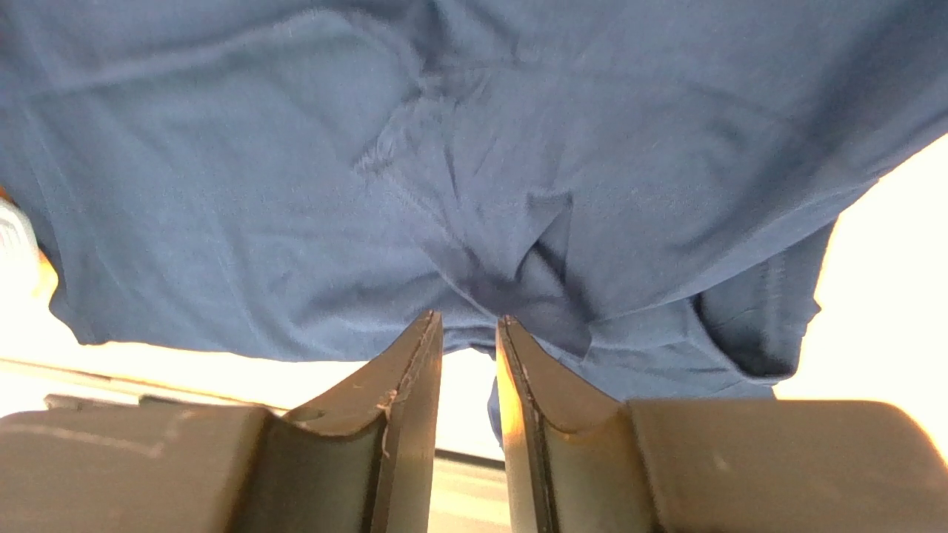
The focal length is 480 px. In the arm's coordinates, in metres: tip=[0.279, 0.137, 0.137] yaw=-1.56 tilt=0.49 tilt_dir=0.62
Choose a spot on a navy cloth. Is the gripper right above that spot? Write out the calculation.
Navy cloth: pixel (301, 169)
Where the gripper would land: (536, 192)
Error right in the image ≈ -0.144 m
Error up in the image ≈ 0.003 m
Image right, in the arm's axes = (cos(yaw), sin(yaw)) = (cos(-1.56), sin(-1.56)) = (0.011, -1.000)
Image up, in the arm's axes = (-sin(yaw), cos(yaw)) = (1.000, 0.011)
Move = error right × image right + error up × image up = -0.144 × (0.011, -1.000) + 0.003 × (1.000, 0.011) = (0.001, 0.144) m
New position = tip + move = (0.279, 0.137) + (0.001, 0.144) = (0.280, 0.281) m
Distance to move = √(0.001² + 0.144²) = 0.144 m
Lined up (within 0.02 m)? 0.144 ≥ 0.02, so no
